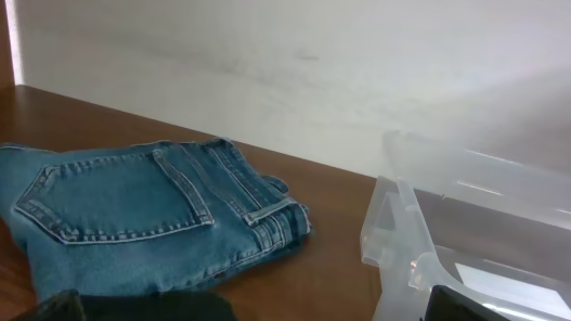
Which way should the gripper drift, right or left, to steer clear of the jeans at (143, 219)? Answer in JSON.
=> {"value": "right"}
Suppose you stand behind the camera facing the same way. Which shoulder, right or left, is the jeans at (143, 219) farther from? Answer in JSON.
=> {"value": "right"}
